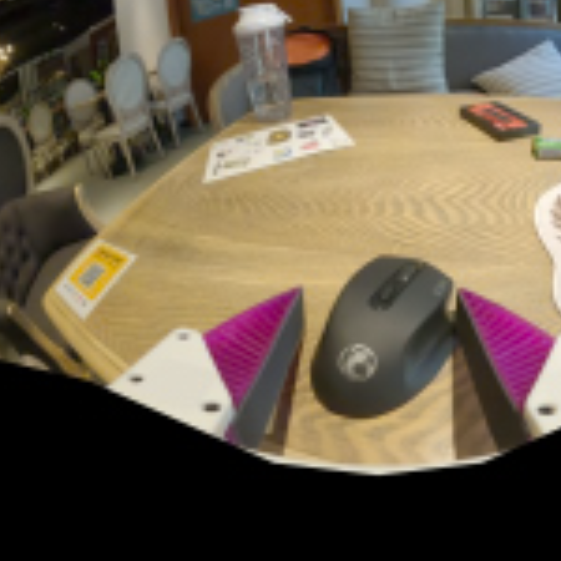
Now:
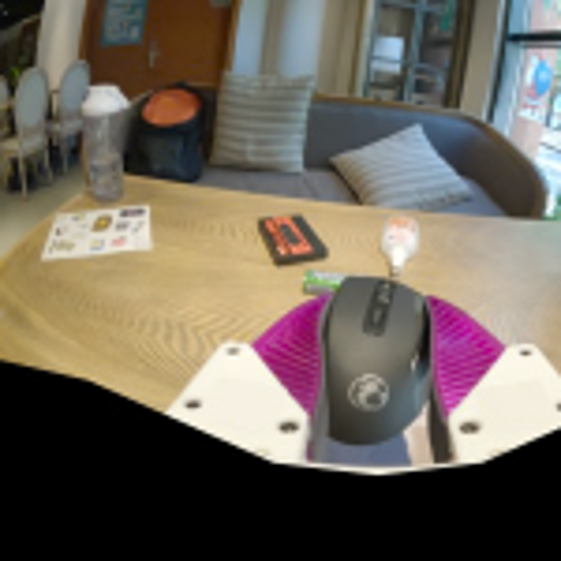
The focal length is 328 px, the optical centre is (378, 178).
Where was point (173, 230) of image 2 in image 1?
[371, 127]
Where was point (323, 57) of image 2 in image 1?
out of view
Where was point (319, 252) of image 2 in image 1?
[533, 127]
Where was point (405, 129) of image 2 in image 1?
[537, 45]
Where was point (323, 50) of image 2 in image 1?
out of view
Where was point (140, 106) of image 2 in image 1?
hidden
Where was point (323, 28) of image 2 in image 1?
out of view
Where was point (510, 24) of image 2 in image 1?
out of view
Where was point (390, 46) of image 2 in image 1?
out of view
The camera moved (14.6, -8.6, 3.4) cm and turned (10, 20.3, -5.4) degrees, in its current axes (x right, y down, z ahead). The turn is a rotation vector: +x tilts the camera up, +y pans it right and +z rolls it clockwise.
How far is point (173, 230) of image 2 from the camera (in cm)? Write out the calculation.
Same point in image 1: (371, 127)
Lens distortion: too large to triangulate
Depth ~ 45.4 cm
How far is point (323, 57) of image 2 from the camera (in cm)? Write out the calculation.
Same point in image 1: out of view, so can't triangulate
Depth ~ 267.5 cm
